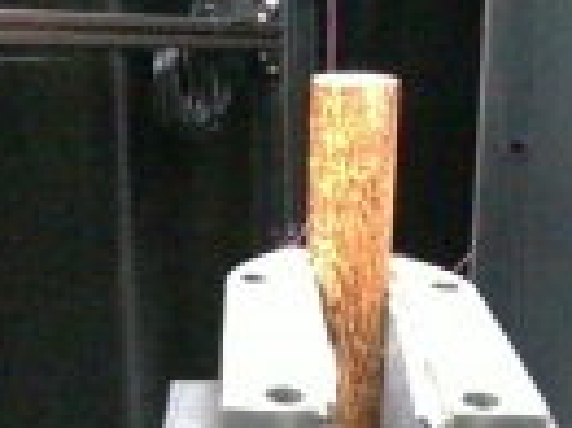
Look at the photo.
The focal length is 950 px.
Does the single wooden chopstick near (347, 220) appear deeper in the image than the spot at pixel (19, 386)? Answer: no
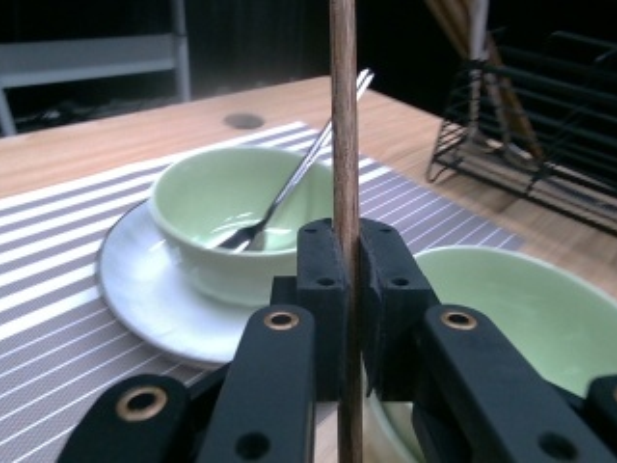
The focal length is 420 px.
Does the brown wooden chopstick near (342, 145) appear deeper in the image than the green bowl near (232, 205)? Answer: no
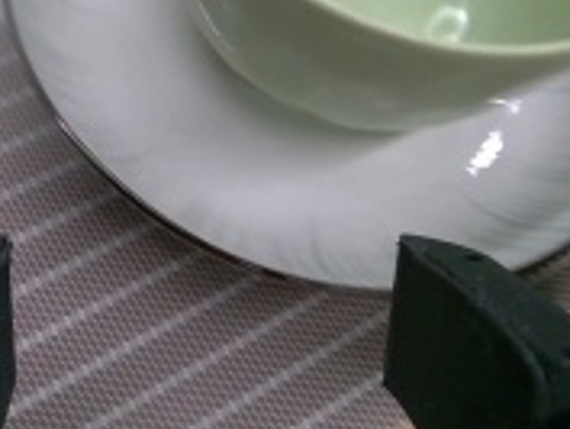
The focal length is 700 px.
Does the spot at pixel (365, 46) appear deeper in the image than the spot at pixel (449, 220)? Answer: no
